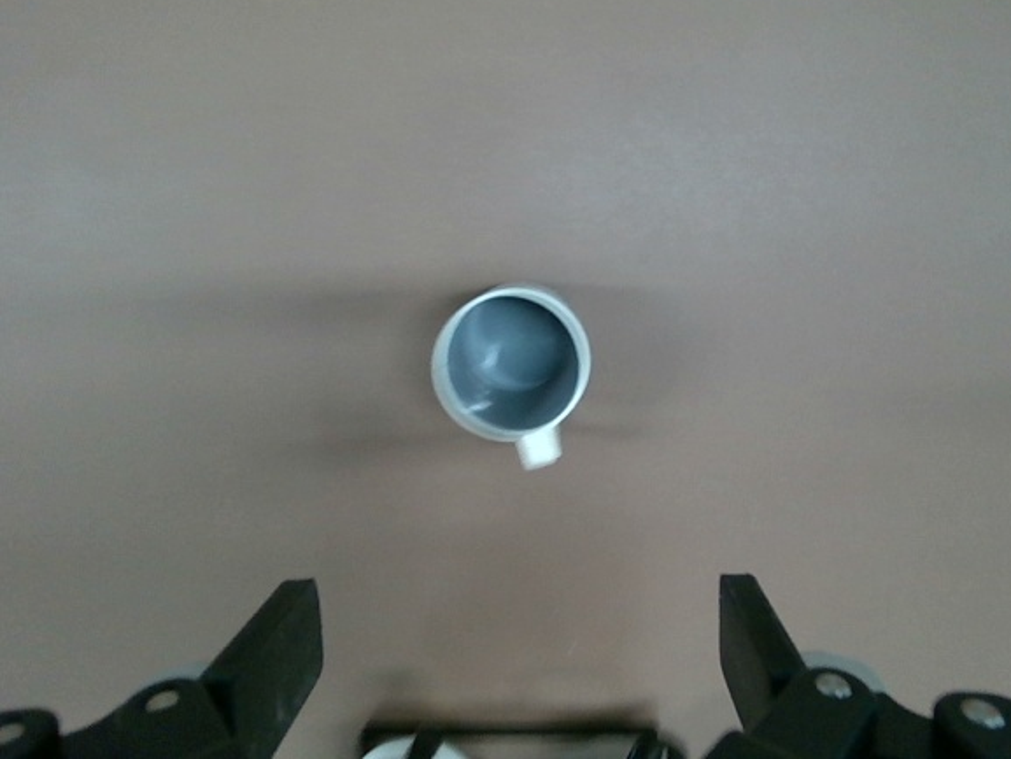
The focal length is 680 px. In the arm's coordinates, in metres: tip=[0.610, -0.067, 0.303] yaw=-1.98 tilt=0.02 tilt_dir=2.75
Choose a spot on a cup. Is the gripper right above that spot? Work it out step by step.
Cup: at (512, 361)
Where the gripper would land: (544, 369)
Error right in the image ≈ -0.022 m
Error up in the image ≈ 0.006 m
Image right, in the arm's axes = (cos(yaw), sin(yaw)) = (cos(-1.98), sin(-1.98)) = (-0.398, -0.917)
Image up, in the arm's axes = (-sin(yaw), cos(yaw)) = (0.917, -0.398)
Move = error right × image right + error up × image up = -0.022 × (-0.398, -0.917) + 0.006 × (0.917, -0.398) = (0.014, 0.018) m
Goal = tip + move = (0.610, -0.067) + (0.014, 0.018) = (0.624, -0.049) m
Distance to move = √(0.014² + 0.018²) = 0.023 m
Lined up (within 0.02 m)? 0.023 ≥ 0.02, so no
